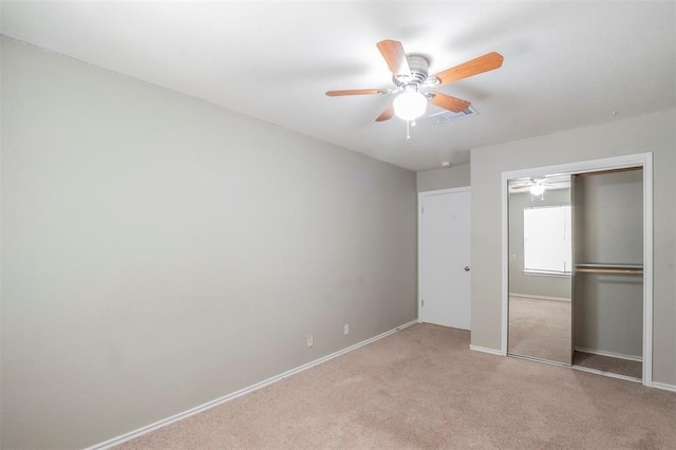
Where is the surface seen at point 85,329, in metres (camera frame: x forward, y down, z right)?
(2.04, 0.67, -1.63)

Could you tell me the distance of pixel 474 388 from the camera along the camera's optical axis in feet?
9.70

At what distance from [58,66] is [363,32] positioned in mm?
1902

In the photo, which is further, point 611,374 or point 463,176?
point 463,176

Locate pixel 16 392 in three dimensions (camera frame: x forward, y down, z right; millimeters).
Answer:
(1789, 946, -1818)

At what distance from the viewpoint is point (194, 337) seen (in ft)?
8.39

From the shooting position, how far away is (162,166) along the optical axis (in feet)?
7.88

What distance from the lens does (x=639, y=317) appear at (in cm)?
364

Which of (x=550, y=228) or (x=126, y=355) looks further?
(x=550, y=228)

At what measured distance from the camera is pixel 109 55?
6.59ft

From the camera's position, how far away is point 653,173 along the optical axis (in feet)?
9.76

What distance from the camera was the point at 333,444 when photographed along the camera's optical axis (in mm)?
2152

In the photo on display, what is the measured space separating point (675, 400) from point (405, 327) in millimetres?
2884

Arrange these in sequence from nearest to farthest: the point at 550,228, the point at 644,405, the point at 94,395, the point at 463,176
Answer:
the point at 94,395 → the point at 644,405 → the point at 550,228 → the point at 463,176

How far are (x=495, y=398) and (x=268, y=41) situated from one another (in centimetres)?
327

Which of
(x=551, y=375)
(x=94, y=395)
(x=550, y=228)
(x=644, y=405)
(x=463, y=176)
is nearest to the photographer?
(x=94, y=395)

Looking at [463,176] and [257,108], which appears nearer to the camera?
[257,108]

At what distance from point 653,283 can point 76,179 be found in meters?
4.79

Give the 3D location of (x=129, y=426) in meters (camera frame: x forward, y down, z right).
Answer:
(2.19, 1.39, -1.45)

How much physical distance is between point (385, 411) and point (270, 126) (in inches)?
109

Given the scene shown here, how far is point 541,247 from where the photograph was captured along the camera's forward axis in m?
3.91

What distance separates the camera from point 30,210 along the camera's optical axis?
185 centimetres

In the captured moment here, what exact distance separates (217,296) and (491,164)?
3462 mm
